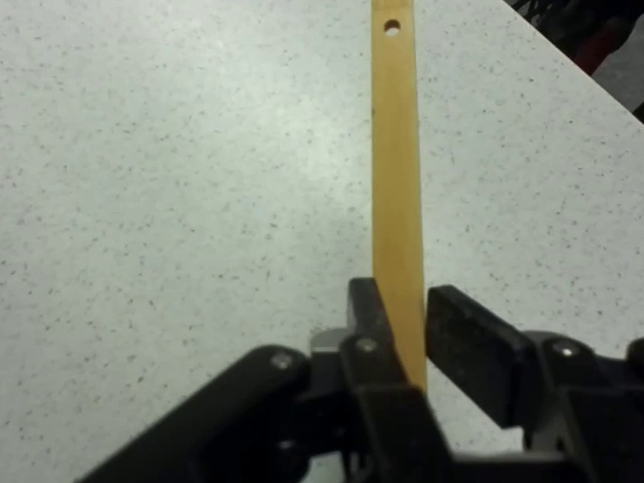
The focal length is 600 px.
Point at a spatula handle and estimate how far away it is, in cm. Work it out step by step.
Position in the image: (396, 134)
Opposite edges: (371, 188), (419, 187)
Apparent size = √((419 − 371)² + (188 − 187)²) = 48 px
Actual size ≈ 1.3 cm
Distance from the camera = focal length × actual size ÷ apparent size = 600 × 1.3 ÷ 48 = 16.2 cm
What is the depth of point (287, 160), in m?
0.27
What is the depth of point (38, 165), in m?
0.27
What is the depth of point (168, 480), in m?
0.09
